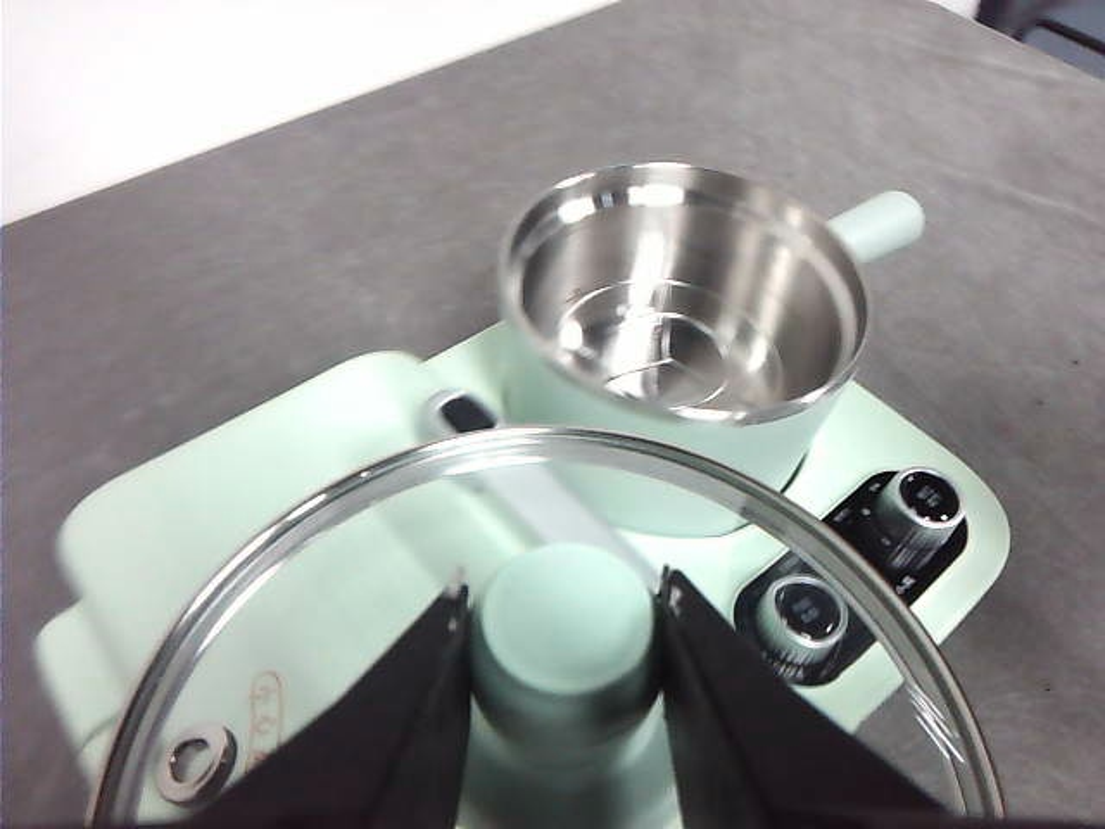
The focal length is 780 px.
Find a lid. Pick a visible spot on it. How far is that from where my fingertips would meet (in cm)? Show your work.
Where the fingertips would meet: pixel (571, 603), depth ≈ 12.3 cm
Lid: pixel (316, 626), depth ≈ 28.4 cm
Forward = object depth − fingertip depth = 28.4 − 12.3 = 16.1 cm
Right of the fingertips ≈ -9.1 cm
Down from the fingertips ≈ 4.7 cm
Distance = √(forward² + right² + down²) = √(16.1² + (-9.1)² + 4.7²) = 19.1 cm
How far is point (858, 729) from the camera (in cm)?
35.9
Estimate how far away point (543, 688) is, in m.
0.11
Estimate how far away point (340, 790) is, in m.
0.07
